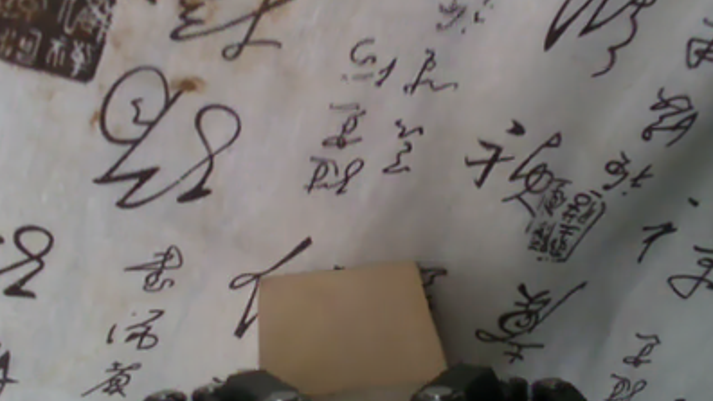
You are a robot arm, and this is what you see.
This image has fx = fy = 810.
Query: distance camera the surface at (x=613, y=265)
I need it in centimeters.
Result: Approx. 30.5 centimeters
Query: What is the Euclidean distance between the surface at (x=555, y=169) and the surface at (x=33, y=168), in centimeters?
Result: Approx. 16.9 centimeters
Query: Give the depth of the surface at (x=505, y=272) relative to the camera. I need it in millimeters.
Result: Approx. 292 millimeters
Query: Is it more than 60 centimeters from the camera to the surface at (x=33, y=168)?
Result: No
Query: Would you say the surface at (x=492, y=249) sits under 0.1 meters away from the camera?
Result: No
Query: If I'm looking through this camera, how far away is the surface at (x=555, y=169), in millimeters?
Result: Approx. 274 millimeters
